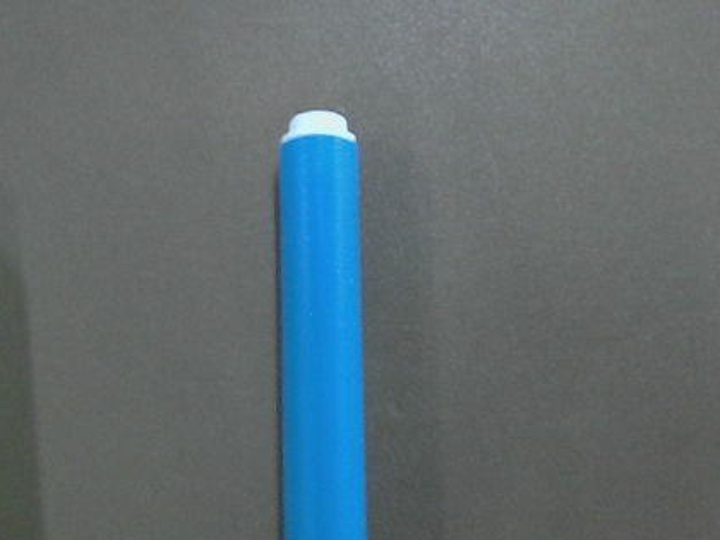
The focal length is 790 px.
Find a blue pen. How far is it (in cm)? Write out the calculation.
Pixel: (319, 165)
Endpoints: (283, 378), (362, 377)
Apparent size = √((362 - 283)² + (378 - 377)²) = 79 px
Physical size ≈ 1.5 cm
Depth = focal length · physical size / apparent size = 790 · 1.5 / 79 = 15.0 cm
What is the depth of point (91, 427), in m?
0.169
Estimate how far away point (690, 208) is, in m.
0.167
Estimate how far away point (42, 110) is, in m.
0.180
